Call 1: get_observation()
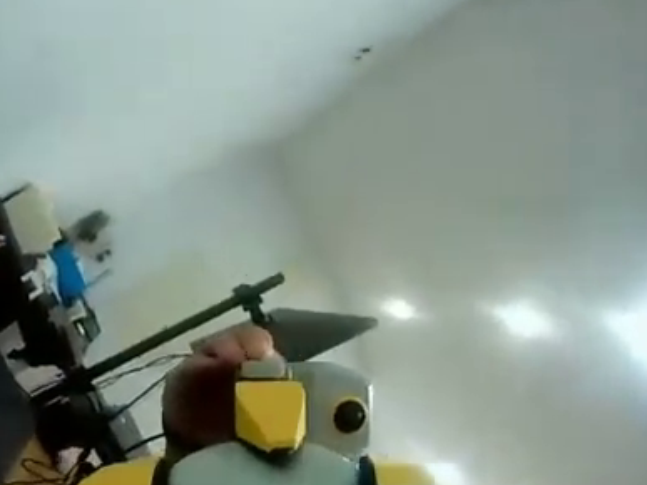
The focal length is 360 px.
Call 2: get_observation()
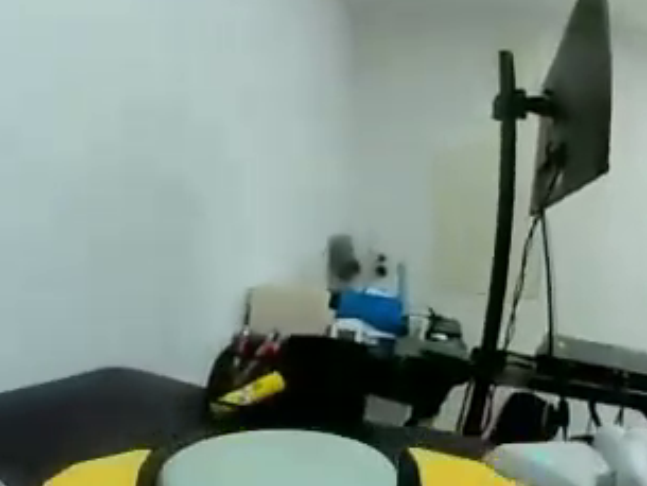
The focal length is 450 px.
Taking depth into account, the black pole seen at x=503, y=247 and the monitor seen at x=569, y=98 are 0.32 metres apart.
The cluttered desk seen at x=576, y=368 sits 0.60 metres from the camera.
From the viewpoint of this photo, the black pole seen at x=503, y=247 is 0.84 metres away.
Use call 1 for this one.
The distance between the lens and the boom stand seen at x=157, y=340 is 0.82 metres.
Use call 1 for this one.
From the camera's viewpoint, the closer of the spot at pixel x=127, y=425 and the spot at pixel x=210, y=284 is the spot at pixel x=127, y=425.
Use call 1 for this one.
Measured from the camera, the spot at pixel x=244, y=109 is 1.60 metres away.
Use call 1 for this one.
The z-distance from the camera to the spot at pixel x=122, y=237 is 2.08 metres.
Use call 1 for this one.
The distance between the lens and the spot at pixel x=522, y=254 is 1.54 metres.
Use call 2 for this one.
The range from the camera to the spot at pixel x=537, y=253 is 2.22 metres.
